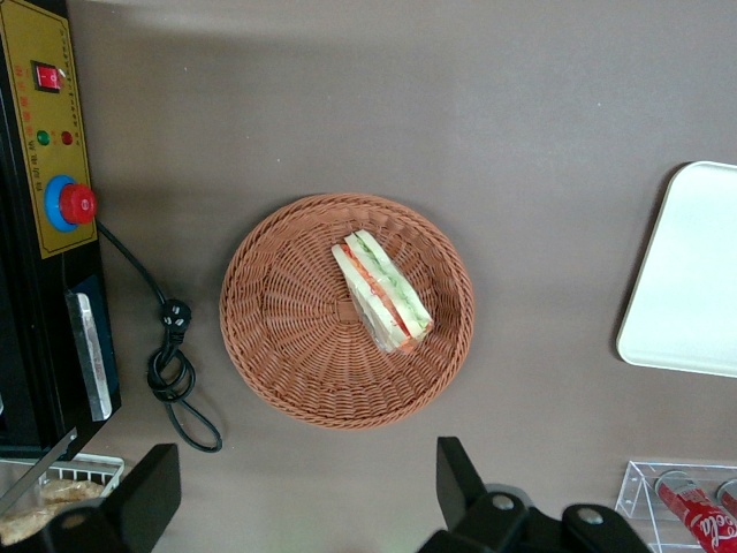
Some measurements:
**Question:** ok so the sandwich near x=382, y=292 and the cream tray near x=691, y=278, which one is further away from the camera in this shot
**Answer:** the cream tray

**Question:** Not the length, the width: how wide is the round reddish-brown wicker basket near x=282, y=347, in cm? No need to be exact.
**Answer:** ~29 centimetres

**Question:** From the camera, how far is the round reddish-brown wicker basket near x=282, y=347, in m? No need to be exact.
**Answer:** ~0.57 metres

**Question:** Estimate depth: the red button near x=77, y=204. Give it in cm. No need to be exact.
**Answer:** ~45 centimetres

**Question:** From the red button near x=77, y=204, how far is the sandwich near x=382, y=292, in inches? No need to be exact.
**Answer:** ~13 inches

